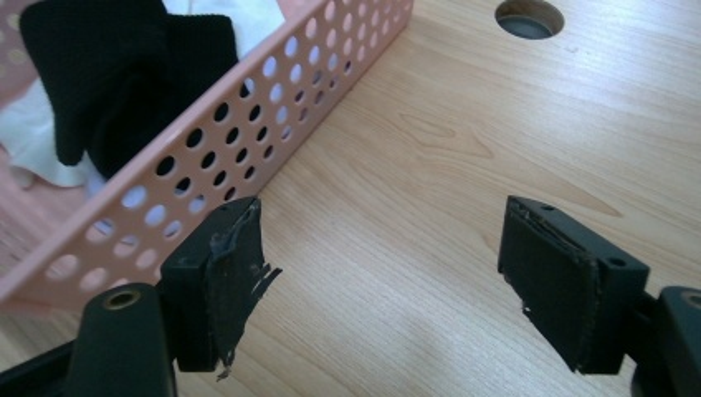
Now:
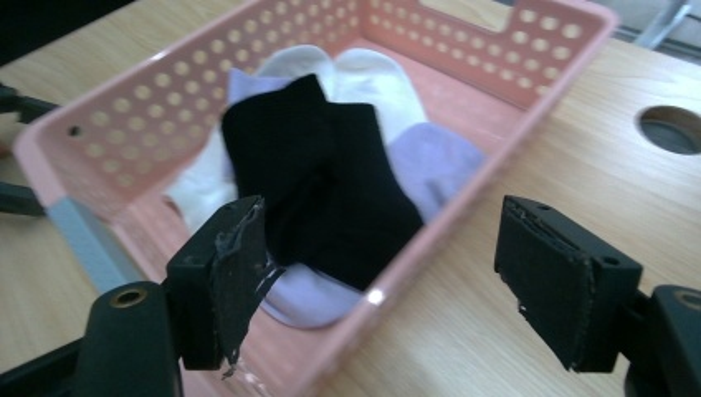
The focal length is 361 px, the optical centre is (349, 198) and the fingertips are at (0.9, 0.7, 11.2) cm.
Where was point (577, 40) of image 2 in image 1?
out of view
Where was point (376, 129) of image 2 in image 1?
[231, 41]
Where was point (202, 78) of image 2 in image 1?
out of view
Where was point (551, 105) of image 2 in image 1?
out of view
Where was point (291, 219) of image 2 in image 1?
[110, 124]
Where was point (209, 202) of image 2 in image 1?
[39, 132]
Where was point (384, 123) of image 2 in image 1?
[241, 35]
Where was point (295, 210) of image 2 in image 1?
[113, 115]
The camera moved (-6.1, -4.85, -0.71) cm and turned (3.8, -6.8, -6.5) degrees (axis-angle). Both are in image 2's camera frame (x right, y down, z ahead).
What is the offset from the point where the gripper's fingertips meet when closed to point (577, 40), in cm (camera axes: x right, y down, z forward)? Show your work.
Match in image 1: out of view, so can't triangulate
Estimated depth ≈ 22.8 cm
Right of the camera ≈ 14.6 cm
Down from the camera ≈ -10.1 cm
Offset = (right, down, depth) - fingertips = (14.6, -10.1, 22.8) - (0.9, 0.7, 11.2) = (13.7, -10.8, 11.6) cm
Between the fingers? no
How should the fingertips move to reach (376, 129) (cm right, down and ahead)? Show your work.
Match in image 1: (231, 41)
Lens distortion: small
With the camera's turn undone = (231, 41) rotated by (-3.8, 6.8, 6.5) degrees = (295, 63)
Shift in x = 295 - 376 = -81 px
Pixels from centre = 295 - 349 = -54 px
Depth = (focal length × move right - pixels from centre × move ahead) / shift = (361 × (-6.1) - (-54) × (-0.71)) / (-81) = (-2202.1 - 38.34) / (-81) = -2240.44 / (-81) = 27.7 cm
Right of the camera = (x - centre x) × depth / focal length = (376 - 349) × 27.7 / 361 = 2.1 cm
Down from the camera = (y - centre y) × depth / focal length = (129 - 198) × 27.7 / 361 = -5.3 cm
Offset = (right, down, depth) - fingertips = (2.1, -5.3, 27.7) - (0.9, 0.7, 11.2) = (1.2, -6.0, 16.5) cm
Between the fingers? no
